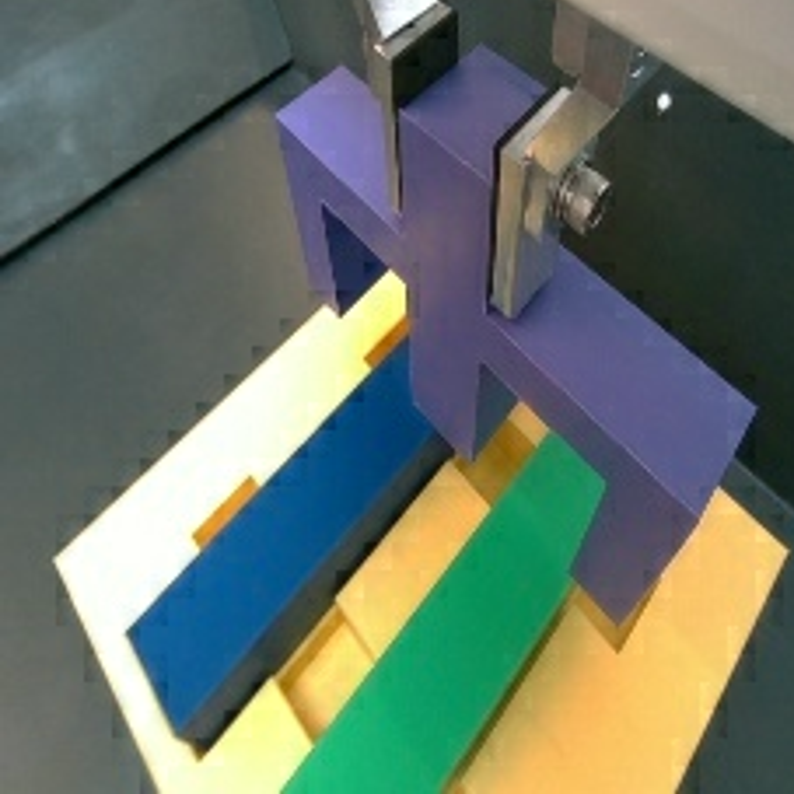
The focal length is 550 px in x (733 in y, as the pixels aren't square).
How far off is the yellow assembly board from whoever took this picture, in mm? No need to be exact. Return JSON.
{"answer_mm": 213}
